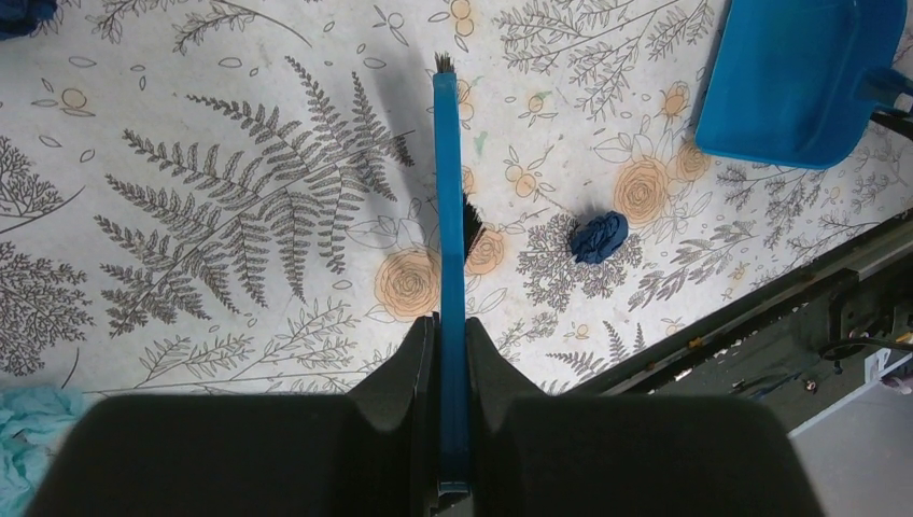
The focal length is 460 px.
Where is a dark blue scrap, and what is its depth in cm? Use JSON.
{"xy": [598, 241], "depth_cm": 25.8}
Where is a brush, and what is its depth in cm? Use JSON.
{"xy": [458, 226], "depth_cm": 14.9}
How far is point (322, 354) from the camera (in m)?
0.240
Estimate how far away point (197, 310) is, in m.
0.214
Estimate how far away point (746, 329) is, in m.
0.346
